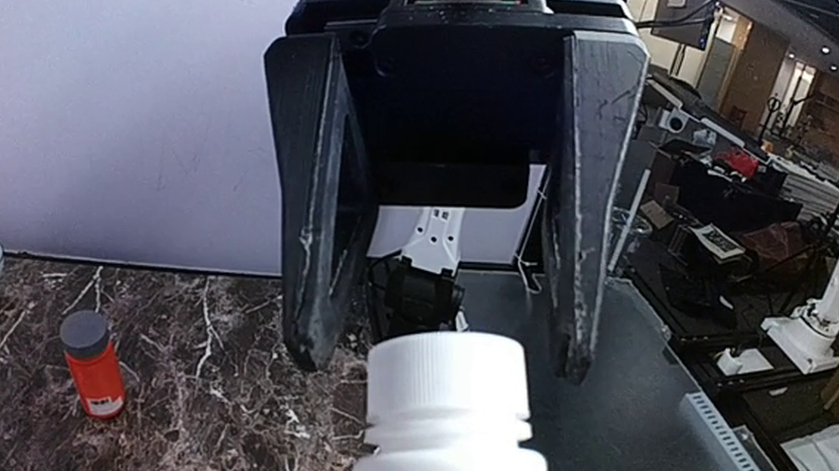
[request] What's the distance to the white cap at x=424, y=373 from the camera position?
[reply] 7.8cm
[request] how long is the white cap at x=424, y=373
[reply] 2.7cm
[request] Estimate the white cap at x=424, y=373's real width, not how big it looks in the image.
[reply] 1.2cm
